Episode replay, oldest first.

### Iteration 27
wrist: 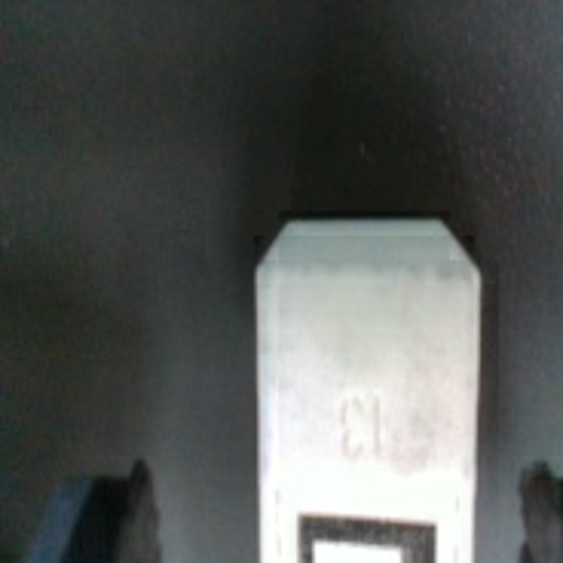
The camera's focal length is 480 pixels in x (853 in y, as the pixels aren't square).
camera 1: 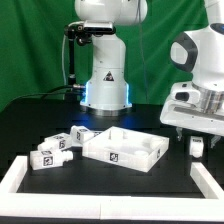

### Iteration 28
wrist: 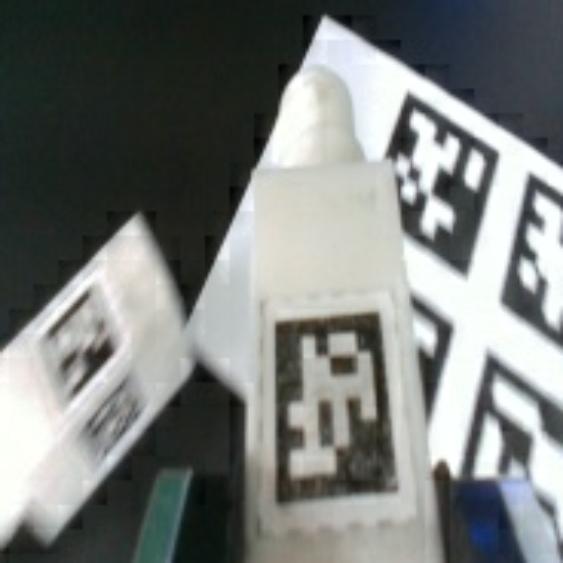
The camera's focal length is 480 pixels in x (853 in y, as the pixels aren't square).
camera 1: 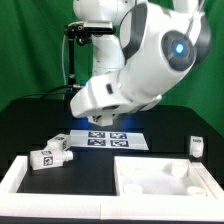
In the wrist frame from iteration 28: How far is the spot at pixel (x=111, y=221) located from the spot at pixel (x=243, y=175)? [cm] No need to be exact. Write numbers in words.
Six centimetres
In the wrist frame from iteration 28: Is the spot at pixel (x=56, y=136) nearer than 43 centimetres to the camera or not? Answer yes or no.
Yes
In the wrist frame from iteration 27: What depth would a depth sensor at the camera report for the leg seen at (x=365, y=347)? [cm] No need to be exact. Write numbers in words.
Seven centimetres
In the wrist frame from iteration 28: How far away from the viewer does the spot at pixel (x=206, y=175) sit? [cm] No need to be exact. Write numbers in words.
Twenty-three centimetres
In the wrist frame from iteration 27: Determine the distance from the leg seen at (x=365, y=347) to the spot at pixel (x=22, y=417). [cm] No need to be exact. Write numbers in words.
Eight centimetres
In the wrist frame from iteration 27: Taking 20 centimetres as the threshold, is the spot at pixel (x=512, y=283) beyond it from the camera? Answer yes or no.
No
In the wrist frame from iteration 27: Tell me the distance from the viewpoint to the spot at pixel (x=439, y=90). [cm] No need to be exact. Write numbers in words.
Nine centimetres
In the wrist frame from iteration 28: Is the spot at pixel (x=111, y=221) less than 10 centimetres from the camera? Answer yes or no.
No
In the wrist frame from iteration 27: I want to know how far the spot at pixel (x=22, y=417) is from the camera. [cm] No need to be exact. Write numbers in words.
Eleven centimetres
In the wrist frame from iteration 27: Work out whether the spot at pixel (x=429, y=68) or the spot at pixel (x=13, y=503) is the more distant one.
The spot at pixel (x=13, y=503)
